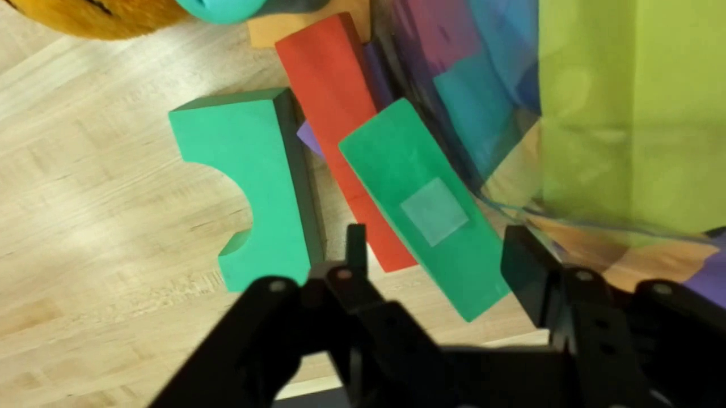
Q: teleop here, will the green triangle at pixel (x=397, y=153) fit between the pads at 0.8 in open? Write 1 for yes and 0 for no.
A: 0
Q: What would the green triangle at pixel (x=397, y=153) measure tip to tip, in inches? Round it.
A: 4 in
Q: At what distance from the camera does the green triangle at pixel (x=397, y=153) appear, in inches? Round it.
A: 7 in
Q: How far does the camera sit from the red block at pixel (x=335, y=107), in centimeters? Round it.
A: 22 cm
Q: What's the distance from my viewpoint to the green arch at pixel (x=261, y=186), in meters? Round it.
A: 0.29 m
